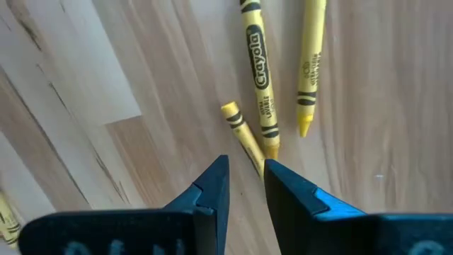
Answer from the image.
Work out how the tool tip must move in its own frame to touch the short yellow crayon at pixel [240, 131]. Should be 0.5 cm to the left, 0.8 cm up and 2.5 cm forward.
